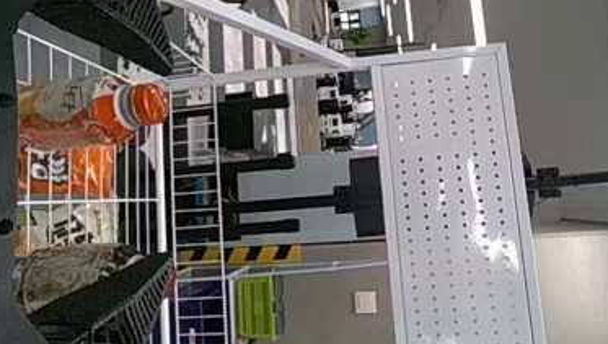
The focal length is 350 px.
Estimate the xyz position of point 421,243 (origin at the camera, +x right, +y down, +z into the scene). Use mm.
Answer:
(162, 99, 485)

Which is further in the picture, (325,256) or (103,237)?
(325,256)

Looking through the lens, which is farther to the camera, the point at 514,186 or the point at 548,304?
the point at 548,304

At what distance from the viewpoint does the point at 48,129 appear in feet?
1.07

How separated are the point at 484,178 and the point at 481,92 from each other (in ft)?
0.40

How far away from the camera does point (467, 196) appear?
47.8cm

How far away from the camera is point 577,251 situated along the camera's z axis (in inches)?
74.74

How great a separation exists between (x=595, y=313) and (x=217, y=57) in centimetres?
323.2

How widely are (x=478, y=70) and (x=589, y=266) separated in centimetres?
202.4

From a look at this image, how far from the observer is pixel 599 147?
211.9 centimetres

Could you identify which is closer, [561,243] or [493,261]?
[493,261]

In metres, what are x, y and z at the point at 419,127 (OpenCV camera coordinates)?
(0.164, -0.063, 0.494)

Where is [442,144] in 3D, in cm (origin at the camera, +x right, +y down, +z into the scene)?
(19.4, -3.9, 48.8)

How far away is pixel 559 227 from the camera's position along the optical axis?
208.3 centimetres

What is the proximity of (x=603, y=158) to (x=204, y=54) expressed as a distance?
2.91m

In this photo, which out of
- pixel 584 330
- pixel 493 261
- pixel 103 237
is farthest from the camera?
pixel 584 330

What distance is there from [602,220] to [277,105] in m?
2.10

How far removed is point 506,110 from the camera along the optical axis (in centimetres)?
47.7

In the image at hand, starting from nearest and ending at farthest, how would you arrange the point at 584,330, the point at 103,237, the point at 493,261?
the point at 493,261, the point at 103,237, the point at 584,330

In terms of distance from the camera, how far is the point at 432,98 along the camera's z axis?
1.619 ft

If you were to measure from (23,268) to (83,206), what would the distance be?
0.881 feet

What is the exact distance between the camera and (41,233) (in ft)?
1.70

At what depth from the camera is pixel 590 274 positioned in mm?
1875
